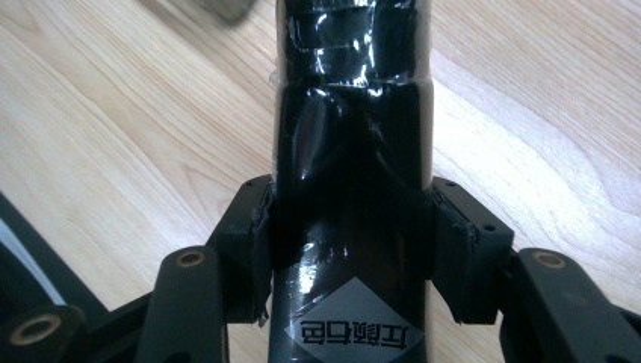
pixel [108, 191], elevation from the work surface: 0 cm.
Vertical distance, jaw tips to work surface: 6 cm.
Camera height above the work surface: 17 cm.
